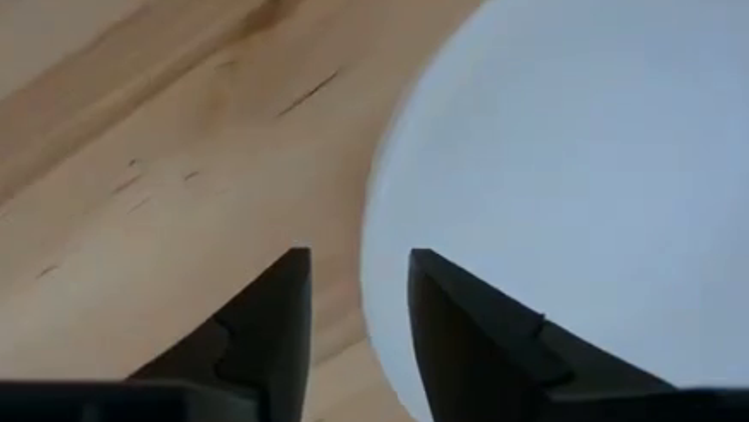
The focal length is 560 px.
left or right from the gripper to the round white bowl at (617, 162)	right
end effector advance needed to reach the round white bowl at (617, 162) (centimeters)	6.8
